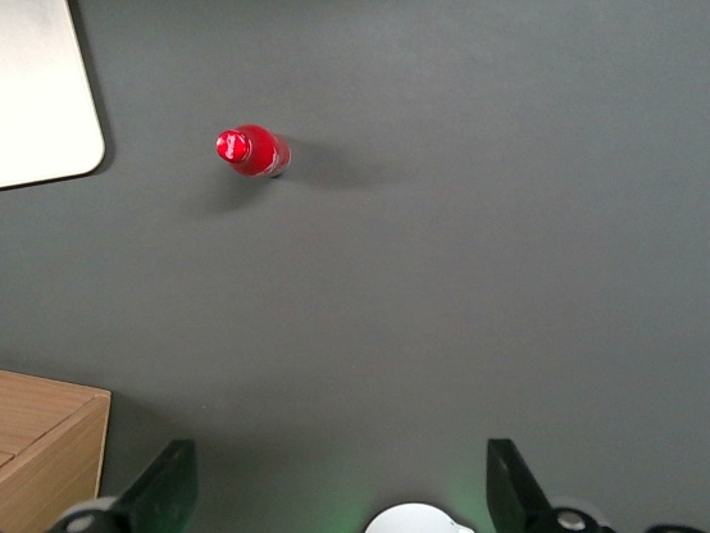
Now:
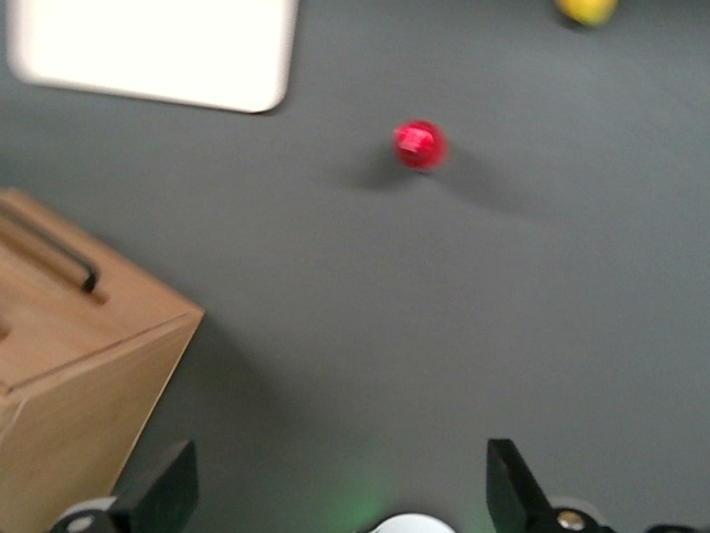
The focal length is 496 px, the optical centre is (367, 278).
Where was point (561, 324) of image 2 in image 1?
[460, 273]
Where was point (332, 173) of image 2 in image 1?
[186, 207]
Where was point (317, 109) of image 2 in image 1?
[146, 149]
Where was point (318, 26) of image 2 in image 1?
[115, 66]
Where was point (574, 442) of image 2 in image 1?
[515, 379]
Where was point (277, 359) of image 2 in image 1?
[203, 409]
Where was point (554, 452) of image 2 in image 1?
[500, 396]
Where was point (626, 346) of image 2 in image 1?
[525, 271]
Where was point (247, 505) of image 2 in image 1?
out of view
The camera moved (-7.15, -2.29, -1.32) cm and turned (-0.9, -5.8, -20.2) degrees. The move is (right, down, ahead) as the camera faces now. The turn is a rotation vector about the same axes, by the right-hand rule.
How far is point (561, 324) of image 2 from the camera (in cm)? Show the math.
Match in image 1: (460, 273)
Lens distortion: small
Without the rotation = (460, 273) rotated by (0.9, 5.8, 20.2) degrees = (509, 307)
Disparity in x = 509 - 561 = -52 px
Pixels from centre = 509 - 367 = 142 px
Depth = (focal length * move right - pixels from centre * move ahead) / disparity = (496 * (-7.15) - 142 * (-1.32)) / (-52) = (-3546.4 - (-187.44)) / (-52) = -3358.96 / (-52) = 64.6 cm
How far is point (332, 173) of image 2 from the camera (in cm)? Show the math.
Match in image 1: (186, 207)
Lens distortion: small
Without the rotation = (186, 207) rotated by (0.9, 5.8, 20.2) degrees = (275, 153)
Disparity in x = 275 - 332 = -57 px
Pixels from centre = 275 - 367 = -92 px
Depth = (focal length * move right - pixels from centre * move ahead) / disparity = (496 * (-7.15) - (-92) * (-1.32)) / (-57) = (-3546.4 - 121.44) / (-57) = -3667.84 / (-57) = 64.3 cm
